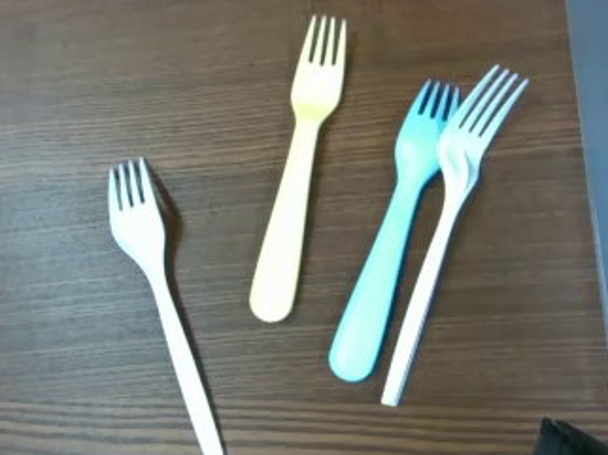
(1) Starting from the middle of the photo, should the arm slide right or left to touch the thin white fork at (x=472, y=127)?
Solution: right
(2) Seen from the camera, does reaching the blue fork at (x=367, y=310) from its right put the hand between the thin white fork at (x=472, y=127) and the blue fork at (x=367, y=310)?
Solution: yes
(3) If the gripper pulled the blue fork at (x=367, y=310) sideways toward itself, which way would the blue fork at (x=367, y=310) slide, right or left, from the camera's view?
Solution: left
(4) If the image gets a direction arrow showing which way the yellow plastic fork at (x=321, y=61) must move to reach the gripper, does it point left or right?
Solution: left
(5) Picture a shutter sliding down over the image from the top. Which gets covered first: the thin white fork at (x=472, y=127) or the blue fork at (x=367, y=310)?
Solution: the thin white fork
